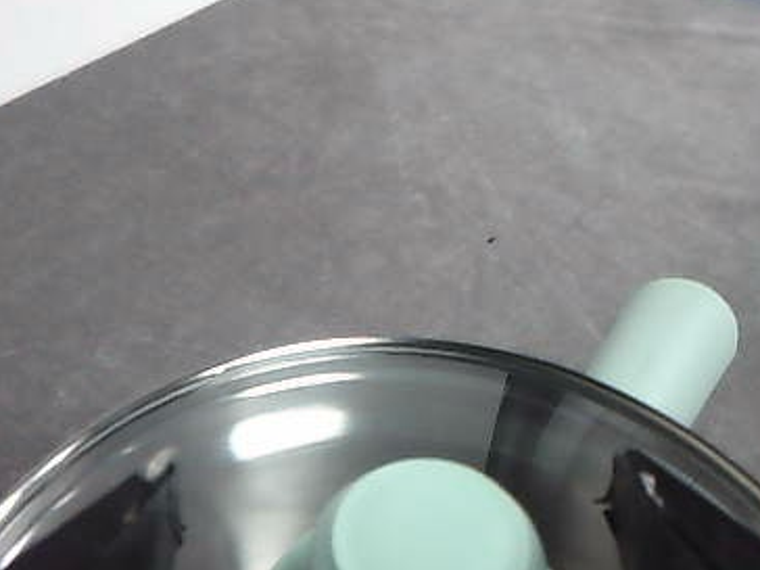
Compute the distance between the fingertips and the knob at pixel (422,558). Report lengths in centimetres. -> 0.9 cm
